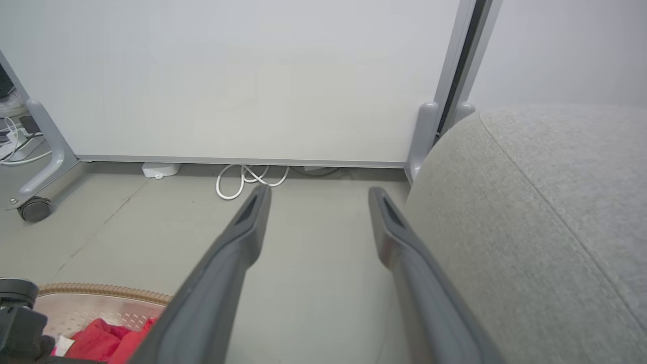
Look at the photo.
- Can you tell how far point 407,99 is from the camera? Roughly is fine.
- 54 cm
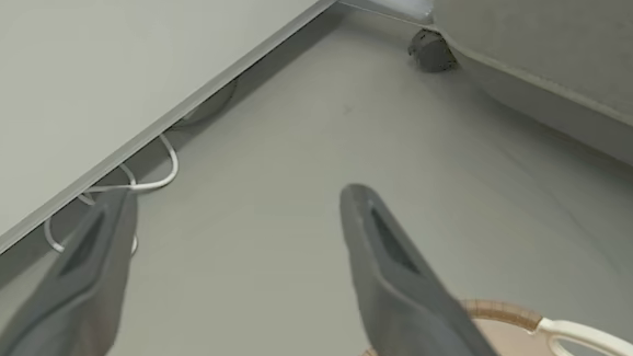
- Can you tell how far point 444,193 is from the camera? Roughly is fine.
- 62 cm
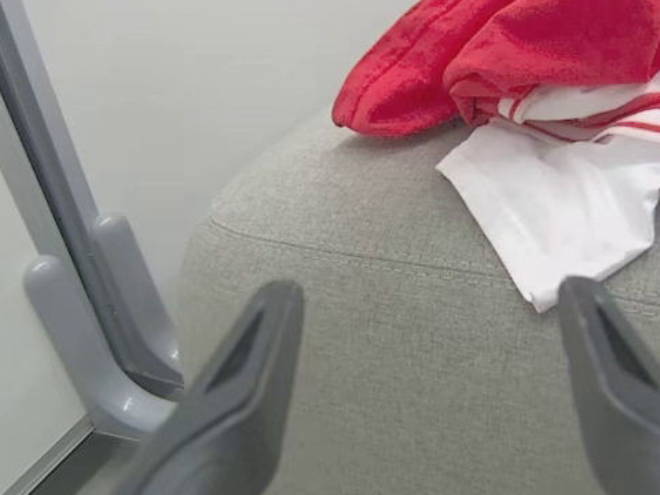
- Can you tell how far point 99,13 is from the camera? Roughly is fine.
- 66 cm
